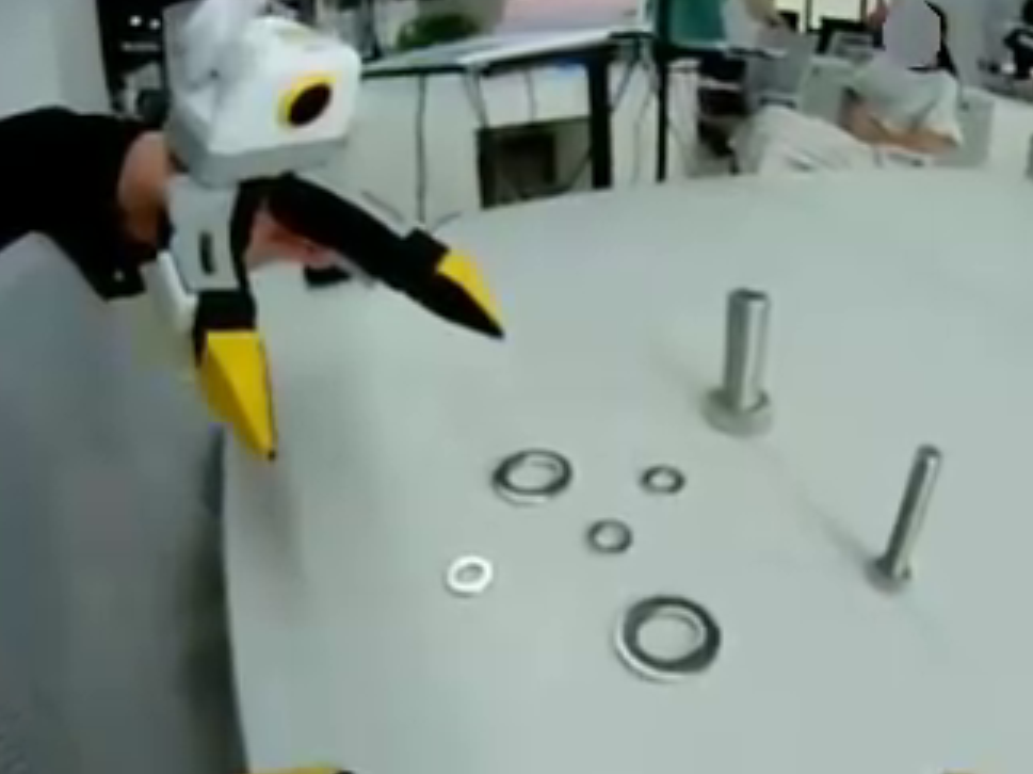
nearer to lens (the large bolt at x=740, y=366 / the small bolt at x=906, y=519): The small bolt.
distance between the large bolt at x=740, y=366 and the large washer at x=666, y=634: 5.3 inches.
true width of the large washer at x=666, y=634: 1.4 inches.
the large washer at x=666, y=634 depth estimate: 9.0 inches.
